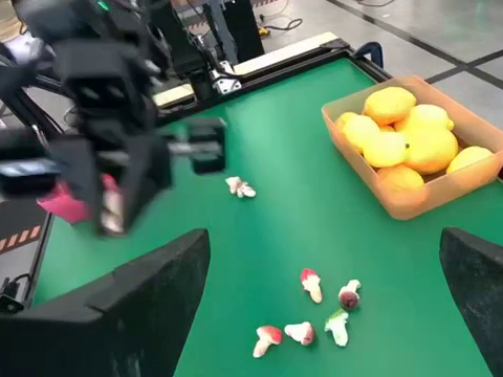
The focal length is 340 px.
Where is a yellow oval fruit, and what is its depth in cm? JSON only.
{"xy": [392, 101], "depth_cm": 53.4}
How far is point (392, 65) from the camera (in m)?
2.608
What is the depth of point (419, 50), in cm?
267.5
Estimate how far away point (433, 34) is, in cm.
282.4
